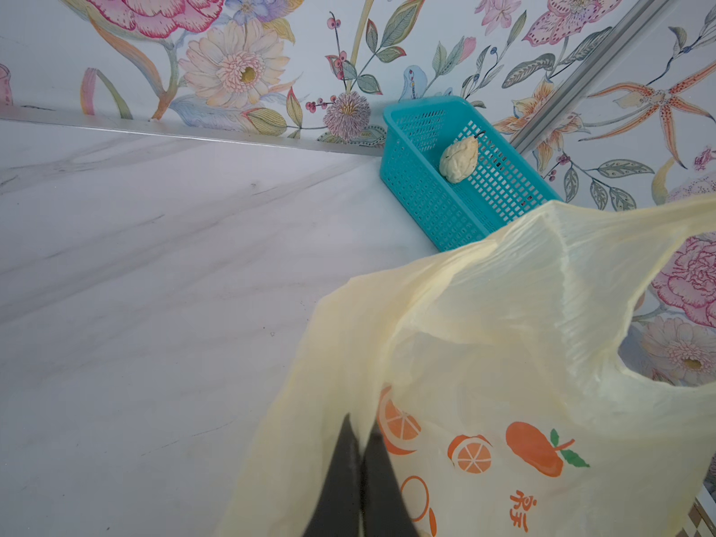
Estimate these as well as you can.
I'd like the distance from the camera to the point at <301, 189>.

0.441 metres

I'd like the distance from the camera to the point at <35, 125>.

0.332 metres

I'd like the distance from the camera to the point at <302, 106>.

0.481 metres

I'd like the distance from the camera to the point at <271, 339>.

0.324 metres

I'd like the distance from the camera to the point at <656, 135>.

0.540 metres

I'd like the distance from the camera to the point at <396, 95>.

0.535 metres

